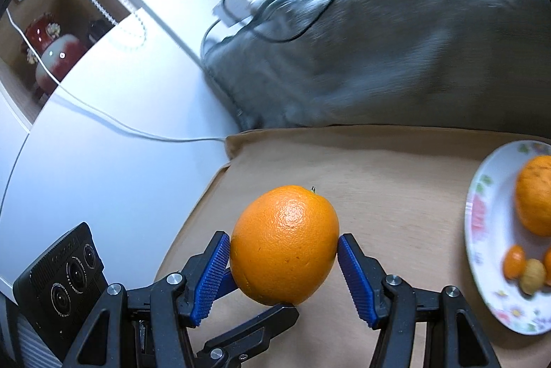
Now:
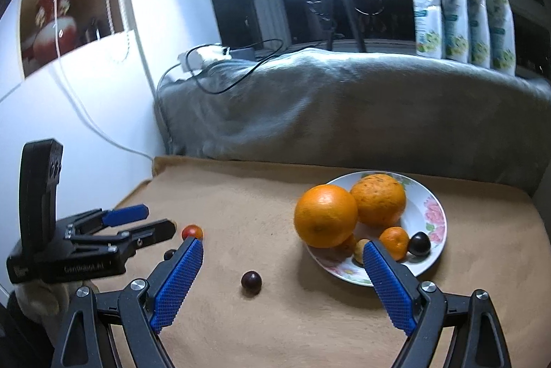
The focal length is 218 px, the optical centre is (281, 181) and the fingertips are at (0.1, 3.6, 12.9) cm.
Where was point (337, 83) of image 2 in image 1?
[485, 9]
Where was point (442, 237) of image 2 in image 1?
out of view
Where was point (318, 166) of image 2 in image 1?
[465, 129]
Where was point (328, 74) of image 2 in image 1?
out of view
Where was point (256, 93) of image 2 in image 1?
[353, 29]
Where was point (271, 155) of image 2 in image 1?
[394, 117]
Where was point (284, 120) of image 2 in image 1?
[411, 66]
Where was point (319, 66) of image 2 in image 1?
out of view
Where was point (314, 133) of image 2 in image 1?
[459, 86]
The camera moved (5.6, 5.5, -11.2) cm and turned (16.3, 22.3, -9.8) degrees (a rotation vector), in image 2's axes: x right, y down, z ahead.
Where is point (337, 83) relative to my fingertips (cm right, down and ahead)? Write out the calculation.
In image 1: (485, 9)
Lens distortion: too large to triangulate
Estimated depth: about 26.0 cm
Right of the camera: about 7.4 cm
Down from the camera: about -12.8 cm
From the fingertips = (right, down, depth) - fingertips = (7.4, -12.8, 26.0) - (0.1, 3.6, 12.9) = (7.3, -16.4, 13.1) cm
Would the fingertips close on that exact spot? no
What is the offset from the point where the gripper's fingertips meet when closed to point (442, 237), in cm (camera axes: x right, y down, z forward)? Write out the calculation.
In image 1: out of view, so can't triangulate
Estimated depth: about 18.2 cm
Right of the camera: about 17.4 cm
Down from the camera: about 6.0 cm
From the fingertips = (right, down, depth) - fingertips = (17.4, 6.0, 18.2) - (0.1, 3.6, 12.9) = (17.3, 2.4, 5.3) cm
Would the fingertips close on that exact spot? no
